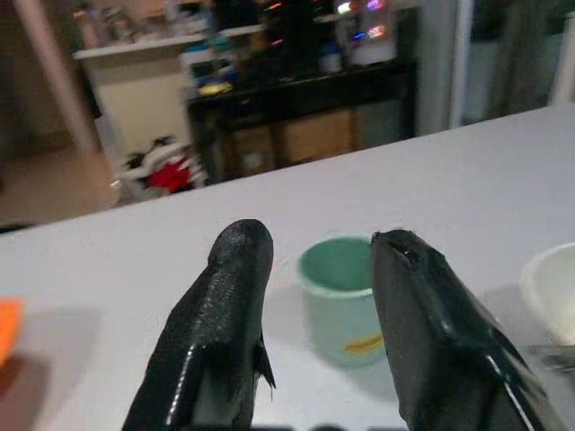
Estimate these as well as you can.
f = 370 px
Operator: Need depth of the spot at 240,275 from the camera. [cm] Use a full sentence.
Robot: From the lens, the spot at 240,275 is about 6.9 cm away.
Operator: What's the depth to the spot at 333,246? [cm] Use a full sentence.
Robot: The picture puts the spot at 333,246 at a depth of 29.6 cm.
Operator: Guess how far the spot at 304,276 is from the lens. [cm] Use a full sentence.
Robot: From the lens, the spot at 304,276 is about 27.3 cm away.
Operator: How much distance separates the camera from the spot at 358,293? [cm] Use a full sentence.
Robot: The estimated depth of the spot at 358,293 from the camera is 23.9 cm.
Operator: What's the distance from my viewpoint to the spot at 309,335? [cm] Use a full sentence.
Robot: In camera coordinates, the spot at 309,335 has a depth of 31.0 cm.
Operator: Which object has the greater depth, the spot at 74,393 or the spot at 408,243? Use a full sentence.
Robot: In this photo, of the spot at 74,393 and the spot at 408,243, the more distant one is the spot at 74,393.
Operator: Roughly how far is the spot at 240,275 from the spot at 304,276 in the actual scene? [cm] Use a full sentence.
Robot: Measured in 3D, the distance from the spot at 240,275 to the spot at 304,276 is 20.7 cm.
